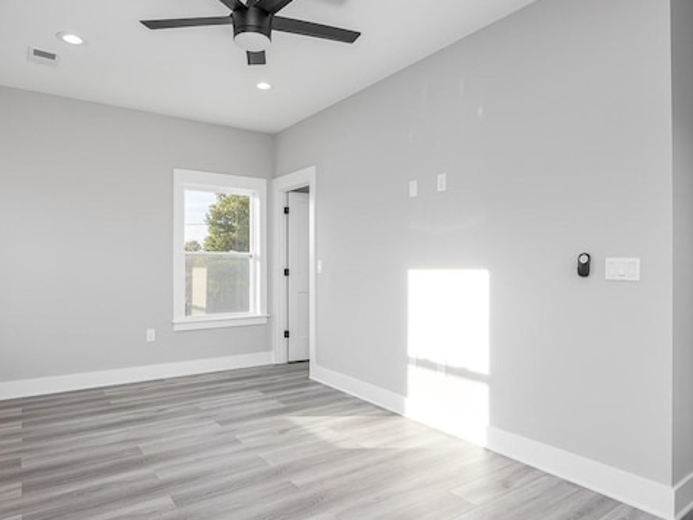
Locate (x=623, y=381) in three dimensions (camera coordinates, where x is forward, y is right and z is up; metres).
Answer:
(2.49, 1.40, -0.61)

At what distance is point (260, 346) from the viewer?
5.64 m

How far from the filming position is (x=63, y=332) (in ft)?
14.6

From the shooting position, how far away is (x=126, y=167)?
4.78 meters

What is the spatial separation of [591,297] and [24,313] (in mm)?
4483

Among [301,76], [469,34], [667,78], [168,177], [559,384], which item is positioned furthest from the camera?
[168,177]

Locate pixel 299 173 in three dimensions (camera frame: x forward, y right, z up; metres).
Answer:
(5.18, -0.50, 0.92)

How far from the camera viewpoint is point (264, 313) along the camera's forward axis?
18.6 feet

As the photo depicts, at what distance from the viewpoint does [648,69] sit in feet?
7.91

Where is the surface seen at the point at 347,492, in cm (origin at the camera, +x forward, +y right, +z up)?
(254, 1, -121)

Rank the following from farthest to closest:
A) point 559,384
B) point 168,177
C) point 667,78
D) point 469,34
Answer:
point 168,177, point 469,34, point 559,384, point 667,78

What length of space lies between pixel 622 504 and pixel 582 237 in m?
1.35

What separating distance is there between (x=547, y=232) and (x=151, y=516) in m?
2.54

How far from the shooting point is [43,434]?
3344 mm

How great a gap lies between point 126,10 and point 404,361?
307 cm

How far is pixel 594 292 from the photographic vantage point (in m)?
2.60

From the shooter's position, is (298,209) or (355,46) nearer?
(355,46)

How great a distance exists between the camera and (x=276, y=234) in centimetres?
565

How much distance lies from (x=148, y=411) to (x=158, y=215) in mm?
2010

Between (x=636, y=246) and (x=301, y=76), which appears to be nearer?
(x=636, y=246)

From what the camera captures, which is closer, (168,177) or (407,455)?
(407,455)

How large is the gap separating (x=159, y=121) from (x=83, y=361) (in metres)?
2.47

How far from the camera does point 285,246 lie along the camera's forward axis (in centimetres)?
571
